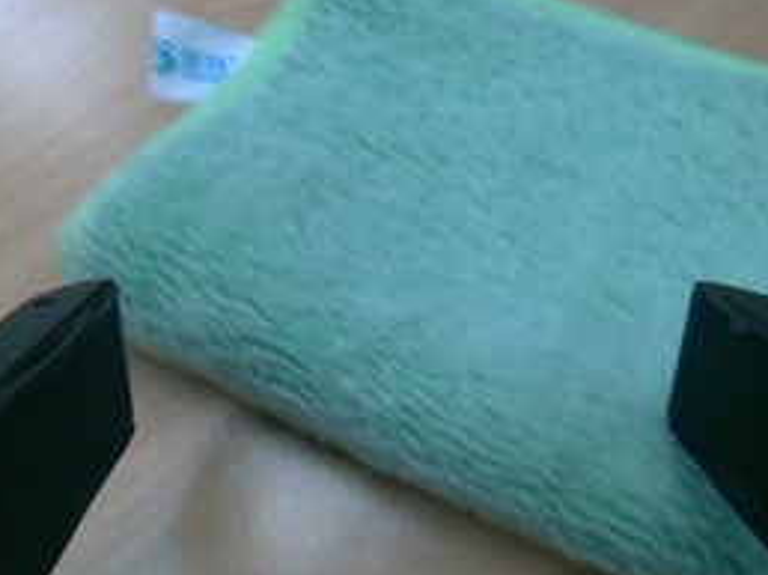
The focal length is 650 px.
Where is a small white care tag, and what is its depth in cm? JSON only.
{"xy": [203, 49], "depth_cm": 17.5}
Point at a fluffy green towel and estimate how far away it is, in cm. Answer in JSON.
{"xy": [406, 239], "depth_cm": 13.1}
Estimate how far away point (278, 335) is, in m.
0.116
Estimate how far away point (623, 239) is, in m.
0.132
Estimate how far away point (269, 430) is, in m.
0.128
